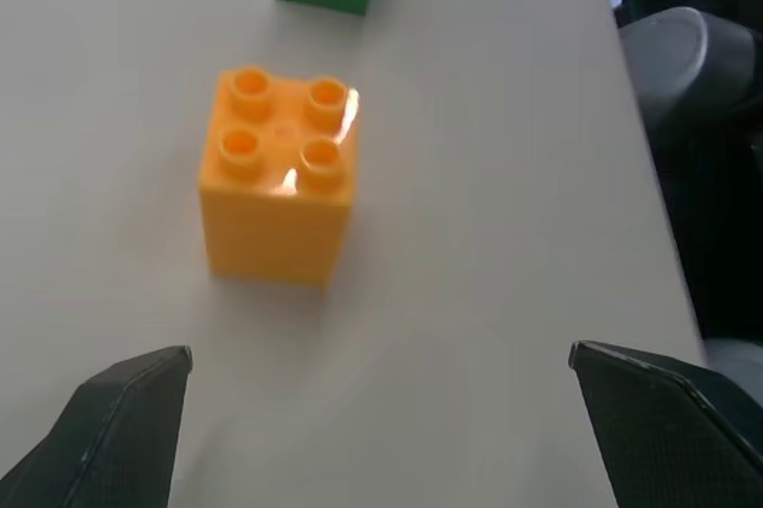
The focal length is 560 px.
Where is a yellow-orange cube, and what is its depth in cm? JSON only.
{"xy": [281, 152], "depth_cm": 11.0}
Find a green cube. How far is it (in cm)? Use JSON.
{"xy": [353, 0], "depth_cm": 17.9}
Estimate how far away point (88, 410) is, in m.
0.069
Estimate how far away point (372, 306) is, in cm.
13.5
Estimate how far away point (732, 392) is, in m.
0.067
